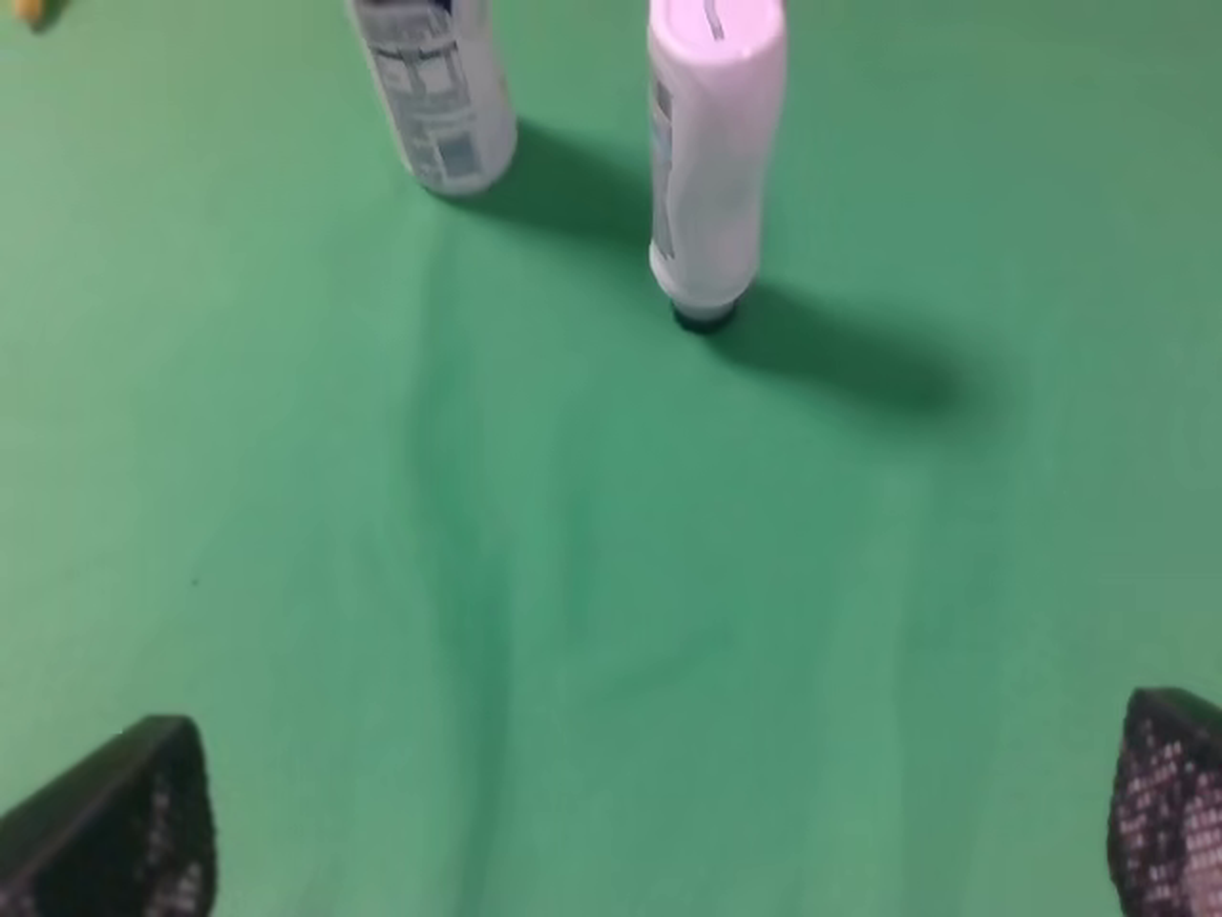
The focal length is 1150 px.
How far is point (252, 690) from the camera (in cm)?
38.8
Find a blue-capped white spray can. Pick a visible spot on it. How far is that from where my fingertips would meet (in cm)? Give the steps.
Where the fingertips would meet: at (651, 764), depth ≈ 12.0 cm
Blue-capped white spray can: at (434, 90), depth ≈ 40.6 cm
Forward = object depth − fingertip depth = 40.6 − 12.0 = 28.6 cm
Right of the fingertips ≈ -6.5 cm
Down from the fingertips ≈ -16.3 cm
Distance = √(forward² + right² + down²) = √(28.6² + (-6.5)² + (-16.3)²) = 33.6 cm
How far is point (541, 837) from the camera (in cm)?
36.1
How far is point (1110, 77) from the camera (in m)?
0.477
